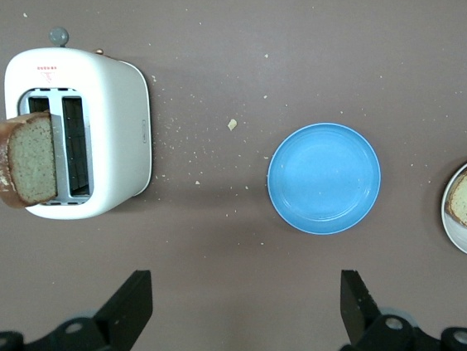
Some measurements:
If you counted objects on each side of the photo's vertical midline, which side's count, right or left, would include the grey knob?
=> left
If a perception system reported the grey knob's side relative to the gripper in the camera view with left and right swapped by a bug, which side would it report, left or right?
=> right
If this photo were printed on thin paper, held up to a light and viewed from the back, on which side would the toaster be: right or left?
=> right
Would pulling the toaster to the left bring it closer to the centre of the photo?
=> no
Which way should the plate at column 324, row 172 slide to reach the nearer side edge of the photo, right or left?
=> right
